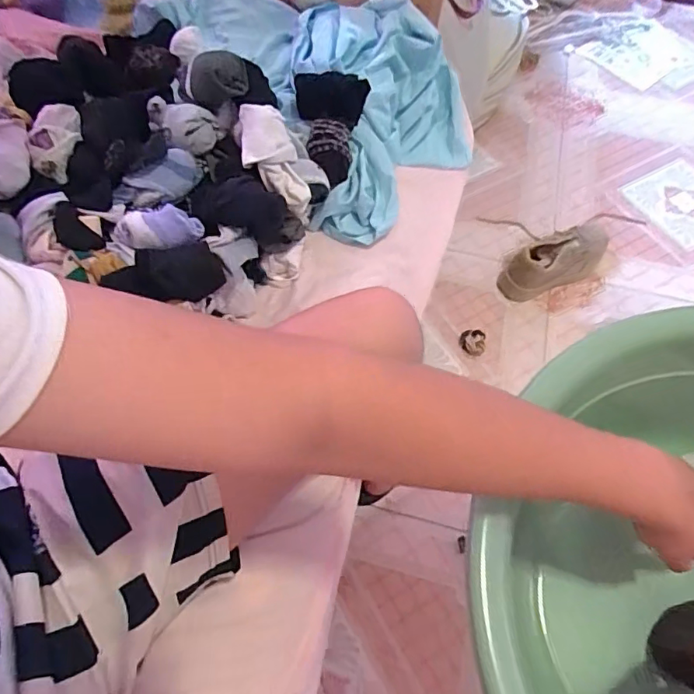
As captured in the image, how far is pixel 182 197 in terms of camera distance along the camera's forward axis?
0.661 metres

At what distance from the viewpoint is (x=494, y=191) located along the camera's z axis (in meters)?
1.326

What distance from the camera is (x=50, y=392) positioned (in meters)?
0.207

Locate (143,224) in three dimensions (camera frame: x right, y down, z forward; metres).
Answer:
(-0.240, -0.145, 0.601)

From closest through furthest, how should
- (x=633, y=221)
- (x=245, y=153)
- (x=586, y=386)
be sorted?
1. (x=586, y=386)
2. (x=245, y=153)
3. (x=633, y=221)

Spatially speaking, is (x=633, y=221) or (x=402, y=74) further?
(x=633, y=221)

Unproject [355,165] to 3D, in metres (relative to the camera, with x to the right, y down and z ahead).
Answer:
(0.011, -0.257, 0.735)

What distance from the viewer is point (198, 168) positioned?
675mm

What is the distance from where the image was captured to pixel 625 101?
149.7cm

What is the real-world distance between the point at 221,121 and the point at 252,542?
1.817ft

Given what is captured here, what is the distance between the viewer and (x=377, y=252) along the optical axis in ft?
2.492

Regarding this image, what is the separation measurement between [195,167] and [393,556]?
0.721 m

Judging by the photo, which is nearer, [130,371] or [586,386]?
[130,371]

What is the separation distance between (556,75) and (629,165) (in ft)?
1.252

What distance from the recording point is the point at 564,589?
1.706 feet

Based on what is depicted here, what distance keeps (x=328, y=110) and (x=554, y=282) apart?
2.197ft

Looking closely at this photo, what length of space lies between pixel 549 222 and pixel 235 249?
0.944 metres

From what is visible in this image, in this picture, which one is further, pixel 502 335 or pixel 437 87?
pixel 502 335

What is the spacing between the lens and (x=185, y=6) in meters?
0.835

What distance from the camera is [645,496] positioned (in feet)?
1.138

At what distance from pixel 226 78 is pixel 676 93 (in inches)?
57.87

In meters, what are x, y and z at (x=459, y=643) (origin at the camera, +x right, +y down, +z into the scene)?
(0.177, 0.470, 0.856)

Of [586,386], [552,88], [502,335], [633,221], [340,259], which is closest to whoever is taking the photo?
[586,386]
